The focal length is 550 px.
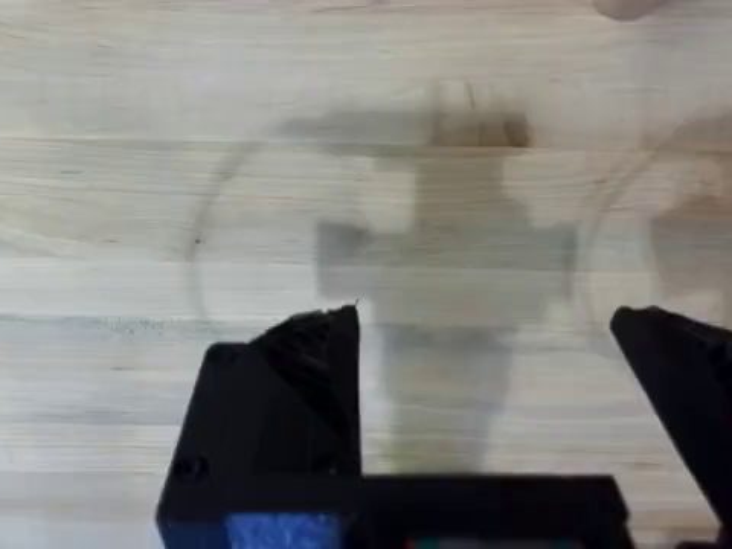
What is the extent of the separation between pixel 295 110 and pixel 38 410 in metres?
0.325

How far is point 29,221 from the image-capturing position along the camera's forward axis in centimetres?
43.1

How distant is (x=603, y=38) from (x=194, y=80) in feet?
0.970

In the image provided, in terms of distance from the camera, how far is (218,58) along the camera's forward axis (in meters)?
0.406

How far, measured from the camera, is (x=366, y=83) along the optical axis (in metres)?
0.406

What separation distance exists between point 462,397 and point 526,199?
0.536 ft

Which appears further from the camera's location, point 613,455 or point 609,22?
point 613,455

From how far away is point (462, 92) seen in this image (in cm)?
40.6

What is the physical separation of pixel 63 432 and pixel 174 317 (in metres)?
0.141

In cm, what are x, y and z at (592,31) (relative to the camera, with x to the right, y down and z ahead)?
(16.0, -17.2, 39.6)

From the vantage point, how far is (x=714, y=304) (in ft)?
1.403

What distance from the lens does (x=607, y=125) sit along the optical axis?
40.7 centimetres

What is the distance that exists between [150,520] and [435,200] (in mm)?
361

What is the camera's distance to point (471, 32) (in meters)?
0.399

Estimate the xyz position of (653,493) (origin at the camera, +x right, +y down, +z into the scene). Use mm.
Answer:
(237, 180, 457)

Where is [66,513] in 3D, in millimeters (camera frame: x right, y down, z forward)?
(-258, 206, 474)

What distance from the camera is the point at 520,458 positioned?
45.4 cm

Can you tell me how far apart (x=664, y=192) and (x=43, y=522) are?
574mm

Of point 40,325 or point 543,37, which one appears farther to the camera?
point 40,325

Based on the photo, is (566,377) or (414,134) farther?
(566,377)

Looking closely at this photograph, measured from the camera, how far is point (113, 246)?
0.432m
